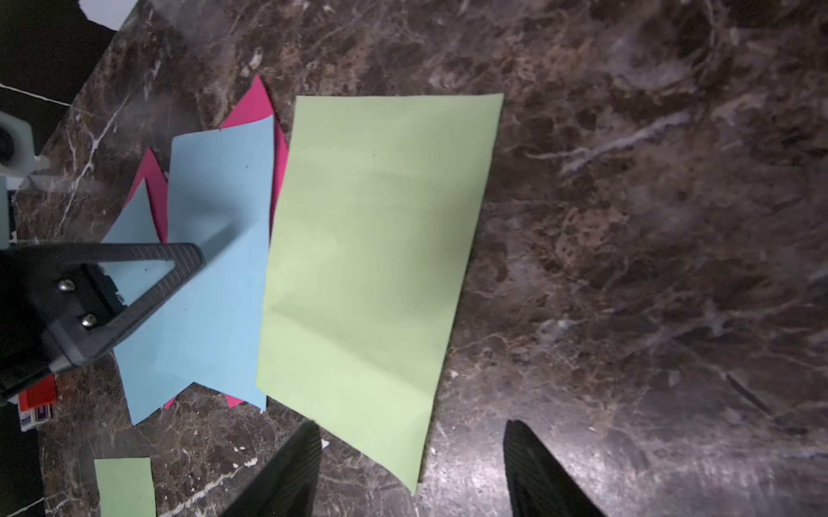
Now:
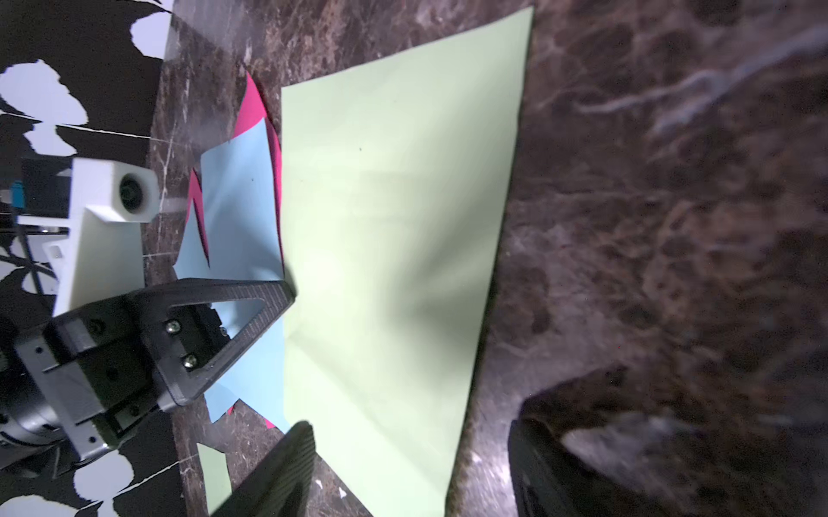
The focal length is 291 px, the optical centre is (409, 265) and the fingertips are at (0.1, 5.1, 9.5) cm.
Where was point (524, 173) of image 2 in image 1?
[495, 187]
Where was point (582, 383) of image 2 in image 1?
[524, 308]
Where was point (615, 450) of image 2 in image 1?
[541, 344]
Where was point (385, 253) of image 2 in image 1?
[387, 231]
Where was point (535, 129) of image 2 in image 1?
[503, 162]
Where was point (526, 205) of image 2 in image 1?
[495, 205]
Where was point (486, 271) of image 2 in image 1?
[467, 244]
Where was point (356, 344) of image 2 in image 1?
[353, 304]
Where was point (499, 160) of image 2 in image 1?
[479, 176]
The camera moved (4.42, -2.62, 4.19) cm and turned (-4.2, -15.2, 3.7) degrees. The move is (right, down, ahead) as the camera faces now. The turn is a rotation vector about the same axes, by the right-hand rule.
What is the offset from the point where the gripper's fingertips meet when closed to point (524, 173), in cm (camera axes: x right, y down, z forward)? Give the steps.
Match in image 1: (495, 187)
Lens distortion: small
Without the rotation = (495, 187) rotated by (4.2, 15.2, -3.7) degrees = (585, 143)
Shift in x = 585 − 524 = 61 px
Pixels from centre = 585 − 409 = 176 px
Depth = (focal length × move right − pixels from centre × move ahead) / shift = (291 × 4.42 − 176 × 4.19) / 61 = (1286.22 − 737.44) / 61 = 548.78 / 61 = 9.0 cm
Right of the camera ≈ 3.6 cm
Down from the camera ≈ -2.7 cm
Offset = (right, down, depth) − fingertips = (3.6, -2.7, 9.0) − (0.1, 5.1, 9.5) = (3.5, -7.8, -0.5) cm
Between the fingers? no
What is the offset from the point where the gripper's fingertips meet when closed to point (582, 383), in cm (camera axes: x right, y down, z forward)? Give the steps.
Match in image 1: (524, 308)
Lens distortion: small
Without the rotation = (524, 308) rotated by (4.2, 15.2, -3.7) degrees = (627, 280)
Shift in y = 280 − 383 = -103 px
Pixels from centre = 280 − 265 = 15 px
Depth = (focal length × move down − pixels from centre × move ahead) / shift = (291 × (-2.62) − 15 × 4.19) / (-103) = (-762.42 − 62.85) / (-103) = -825.27 / (-103) = 8.0 cm
Right of the camera ≈ 4.8 cm
Down from the camera ≈ 3.0 cm
Offset = (right, down, depth) − fingertips = (4.8, 3.0, 8.0) − (0.1, 5.1, 9.5) = (4.7, -2.1, -1.5) cm
Between the fingers? no
